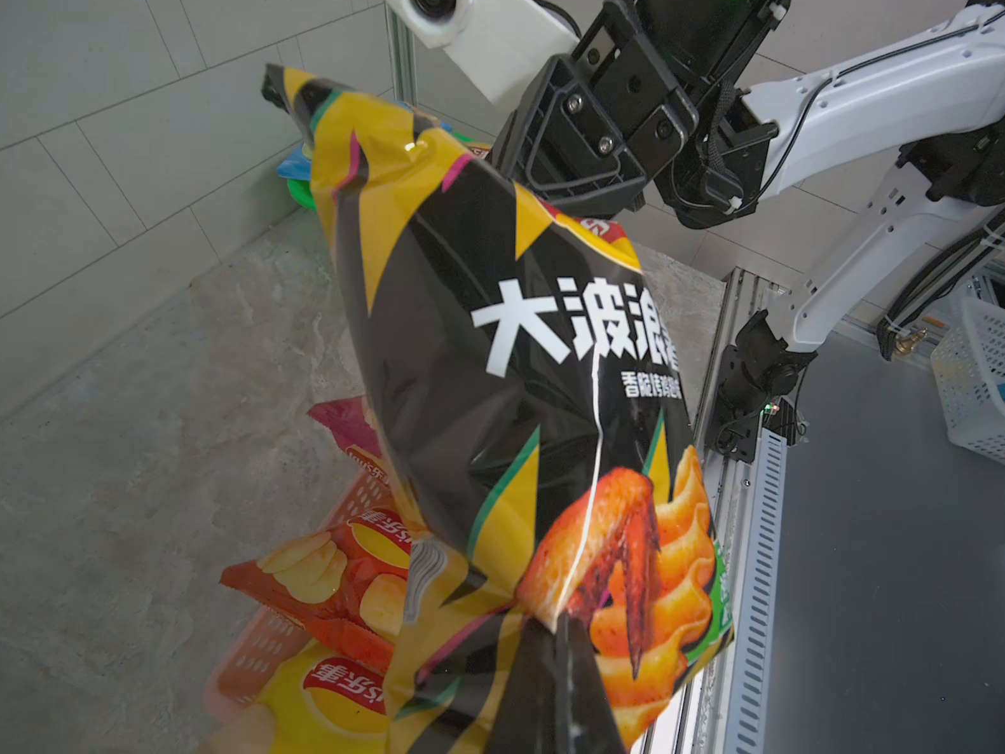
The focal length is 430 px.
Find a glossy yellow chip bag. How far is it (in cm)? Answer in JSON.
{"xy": [566, 612], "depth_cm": 8.5}
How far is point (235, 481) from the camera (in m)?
0.466
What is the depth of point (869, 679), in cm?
46.4
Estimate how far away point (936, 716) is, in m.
0.457
